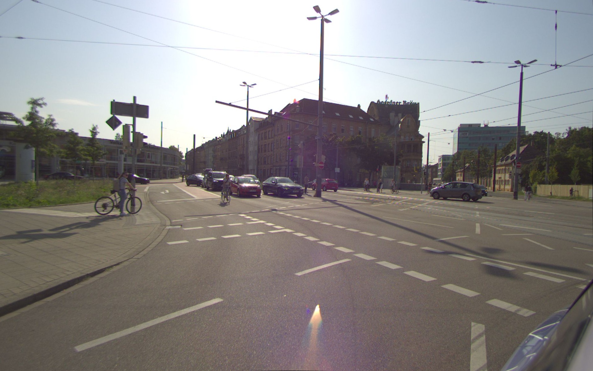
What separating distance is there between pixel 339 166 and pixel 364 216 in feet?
178

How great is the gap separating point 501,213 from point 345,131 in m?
60.1

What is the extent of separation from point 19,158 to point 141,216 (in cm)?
2650

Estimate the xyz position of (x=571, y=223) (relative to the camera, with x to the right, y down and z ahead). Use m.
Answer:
(11.18, 1.61, 12.30)

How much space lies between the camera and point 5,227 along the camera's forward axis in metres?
8.10

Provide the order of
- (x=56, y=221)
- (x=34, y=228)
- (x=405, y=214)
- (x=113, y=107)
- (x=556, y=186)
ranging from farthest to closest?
1. (x=556, y=186)
2. (x=405, y=214)
3. (x=113, y=107)
4. (x=56, y=221)
5. (x=34, y=228)

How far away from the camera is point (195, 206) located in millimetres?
15953

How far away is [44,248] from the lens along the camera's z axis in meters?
6.17

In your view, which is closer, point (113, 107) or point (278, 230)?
point (278, 230)

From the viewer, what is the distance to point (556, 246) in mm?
7466

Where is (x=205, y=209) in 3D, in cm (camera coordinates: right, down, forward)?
(-413, 125, 1459)

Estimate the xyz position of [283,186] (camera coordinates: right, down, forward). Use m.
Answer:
(-0.70, 0.33, 22.66)

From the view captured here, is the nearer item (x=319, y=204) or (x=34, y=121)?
(x=319, y=204)

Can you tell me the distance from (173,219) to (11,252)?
17.3 feet

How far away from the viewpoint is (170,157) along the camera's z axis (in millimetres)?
75219

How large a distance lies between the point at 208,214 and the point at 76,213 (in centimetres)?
467

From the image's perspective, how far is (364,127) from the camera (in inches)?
3001

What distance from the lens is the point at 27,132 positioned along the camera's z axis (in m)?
18.4

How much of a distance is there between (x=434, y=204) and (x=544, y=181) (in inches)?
2503

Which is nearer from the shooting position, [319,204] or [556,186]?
[319,204]

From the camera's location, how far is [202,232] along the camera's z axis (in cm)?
846

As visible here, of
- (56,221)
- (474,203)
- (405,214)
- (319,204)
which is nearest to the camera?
(56,221)

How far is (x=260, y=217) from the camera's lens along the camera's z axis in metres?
11.9
